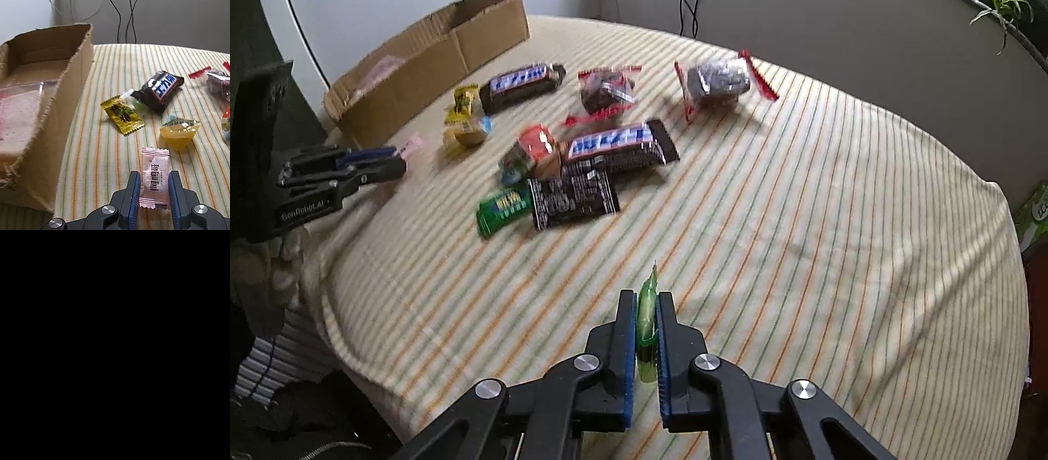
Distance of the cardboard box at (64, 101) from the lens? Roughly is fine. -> ~15 centimetres
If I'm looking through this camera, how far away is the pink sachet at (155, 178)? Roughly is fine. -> ~11 centimetres
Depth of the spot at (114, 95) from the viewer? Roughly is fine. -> ~22 centimetres
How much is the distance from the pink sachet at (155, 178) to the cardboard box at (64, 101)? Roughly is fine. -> ~10 centimetres
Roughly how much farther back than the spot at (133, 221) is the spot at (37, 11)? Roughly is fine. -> ~34 centimetres
